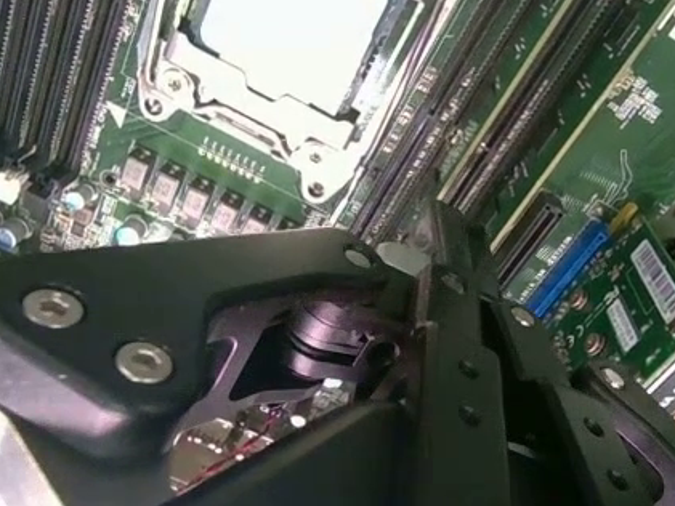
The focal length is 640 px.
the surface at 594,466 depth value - 8.3 centimetres
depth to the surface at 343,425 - 8.3 centimetres
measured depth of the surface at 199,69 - 19.0 centimetres
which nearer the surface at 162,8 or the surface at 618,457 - the surface at 618,457
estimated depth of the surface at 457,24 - 17.8 centimetres
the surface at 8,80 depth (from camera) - 20.4 centimetres
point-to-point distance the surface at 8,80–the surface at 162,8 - 5.5 centimetres
